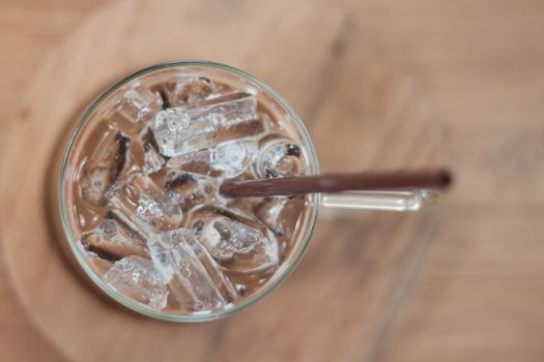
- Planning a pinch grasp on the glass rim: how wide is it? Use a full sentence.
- Side to side, the width of the glass rim is about 8.3 cm.
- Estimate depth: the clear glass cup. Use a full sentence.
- The depth of the clear glass cup is 35.4 cm.
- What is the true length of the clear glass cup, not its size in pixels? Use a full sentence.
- The physical length of the clear glass cup comes to roughly 12.5 cm.
